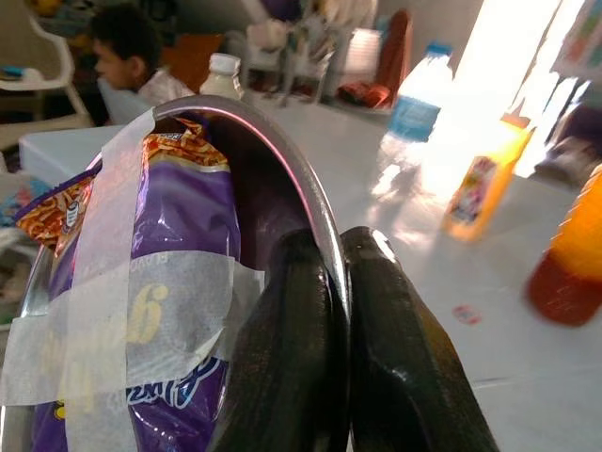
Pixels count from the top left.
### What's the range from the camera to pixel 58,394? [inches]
Looks like 4.6 in.

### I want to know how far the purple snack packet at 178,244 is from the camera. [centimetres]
The purple snack packet at 178,244 sits about 10.7 cm away.

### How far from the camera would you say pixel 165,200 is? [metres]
It's about 0.112 m away.

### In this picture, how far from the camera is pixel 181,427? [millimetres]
I'd say 93 mm.

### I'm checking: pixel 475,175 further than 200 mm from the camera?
yep

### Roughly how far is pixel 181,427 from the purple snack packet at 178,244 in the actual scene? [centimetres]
Roughly 4.6 cm.

